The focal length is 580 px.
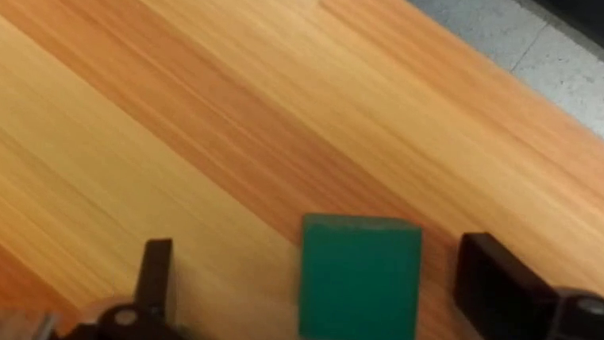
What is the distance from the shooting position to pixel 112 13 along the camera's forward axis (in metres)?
0.184

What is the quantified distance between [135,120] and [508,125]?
0.113 m

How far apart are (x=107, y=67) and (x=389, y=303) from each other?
113 millimetres

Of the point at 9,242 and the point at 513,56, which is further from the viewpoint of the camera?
the point at 513,56

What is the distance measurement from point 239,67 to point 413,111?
55 mm

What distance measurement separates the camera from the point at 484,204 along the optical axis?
0.589 feet

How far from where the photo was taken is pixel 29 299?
182 millimetres

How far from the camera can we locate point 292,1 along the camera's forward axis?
0.183 metres

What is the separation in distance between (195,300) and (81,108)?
7.3 cm

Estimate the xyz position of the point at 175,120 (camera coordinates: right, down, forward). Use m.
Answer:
(-0.041, -0.016, 0.183)

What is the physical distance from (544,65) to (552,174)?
628 mm

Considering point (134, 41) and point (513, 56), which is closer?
point (134, 41)

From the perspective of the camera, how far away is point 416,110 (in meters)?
0.181

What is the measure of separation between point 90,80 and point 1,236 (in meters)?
0.060

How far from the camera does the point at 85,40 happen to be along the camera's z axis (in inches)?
7.25

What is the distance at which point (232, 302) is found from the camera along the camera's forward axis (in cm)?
18.1

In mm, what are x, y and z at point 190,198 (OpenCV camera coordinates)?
(-35, 9, 182)

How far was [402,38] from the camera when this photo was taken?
7.16 inches

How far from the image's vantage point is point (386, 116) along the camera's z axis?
0.181 meters

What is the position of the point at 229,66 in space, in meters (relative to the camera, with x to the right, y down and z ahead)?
(-0.023, -0.032, 0.183)

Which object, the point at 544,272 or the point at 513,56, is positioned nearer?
the point at 544,272
